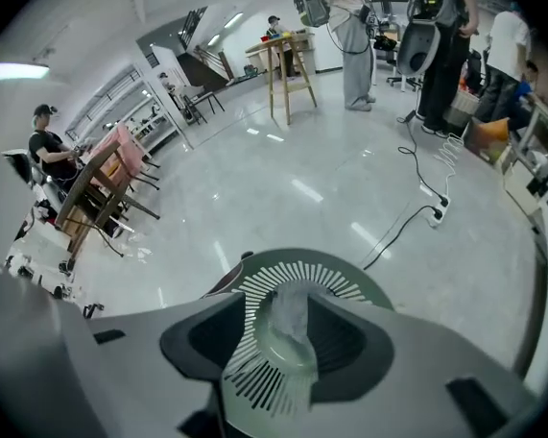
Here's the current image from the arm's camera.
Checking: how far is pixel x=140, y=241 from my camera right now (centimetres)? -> I'd estimate 94.7 cm.
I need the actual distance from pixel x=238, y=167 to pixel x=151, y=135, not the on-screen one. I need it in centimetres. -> About 357.5 cm.
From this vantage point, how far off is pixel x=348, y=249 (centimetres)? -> It's about 50.2 cm away.
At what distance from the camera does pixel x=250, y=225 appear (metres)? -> The camera is 0.696 m from pixel x=250, y=225.
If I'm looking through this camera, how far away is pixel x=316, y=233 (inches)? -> Approximately 22.7 in.
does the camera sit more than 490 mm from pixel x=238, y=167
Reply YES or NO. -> YES
